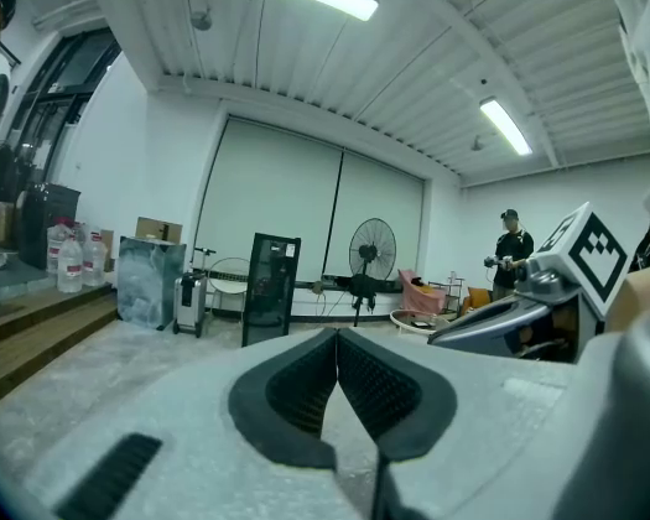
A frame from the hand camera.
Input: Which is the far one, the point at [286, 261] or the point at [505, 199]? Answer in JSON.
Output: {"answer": "point at [505, 199]"}
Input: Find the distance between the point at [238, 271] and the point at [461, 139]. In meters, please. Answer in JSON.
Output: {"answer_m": 3.84}
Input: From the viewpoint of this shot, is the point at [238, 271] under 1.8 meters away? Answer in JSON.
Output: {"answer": false}
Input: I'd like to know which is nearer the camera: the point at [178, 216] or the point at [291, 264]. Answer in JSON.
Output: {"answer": "point at [291, 264]"}
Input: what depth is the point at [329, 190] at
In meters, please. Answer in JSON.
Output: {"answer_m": 2.65}
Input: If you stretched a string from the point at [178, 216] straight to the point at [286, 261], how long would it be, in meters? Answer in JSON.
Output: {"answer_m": 1.51}
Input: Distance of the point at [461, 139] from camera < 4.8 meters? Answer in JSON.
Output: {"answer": true}
